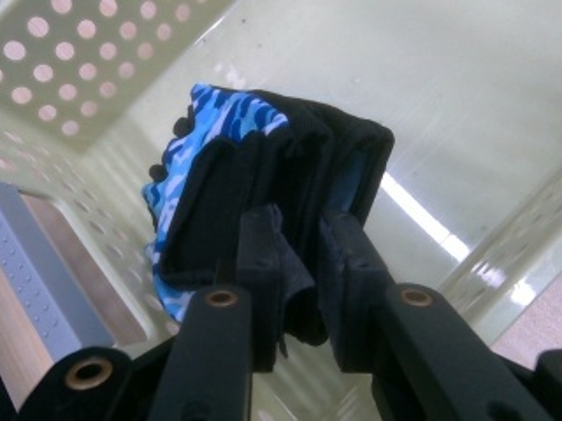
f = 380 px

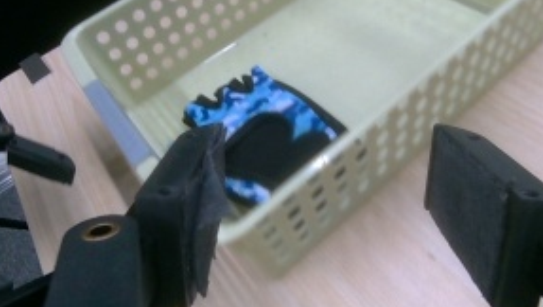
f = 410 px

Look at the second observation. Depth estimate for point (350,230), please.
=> 0.243 m
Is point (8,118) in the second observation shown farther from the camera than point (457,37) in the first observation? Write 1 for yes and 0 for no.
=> 1
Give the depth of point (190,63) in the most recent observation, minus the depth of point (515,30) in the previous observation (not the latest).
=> 0.165 m
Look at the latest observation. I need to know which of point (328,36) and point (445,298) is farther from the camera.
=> point (328,36)
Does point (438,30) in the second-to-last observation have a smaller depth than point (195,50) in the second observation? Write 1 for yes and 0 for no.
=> 1
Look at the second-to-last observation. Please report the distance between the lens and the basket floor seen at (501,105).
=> 0.176 m
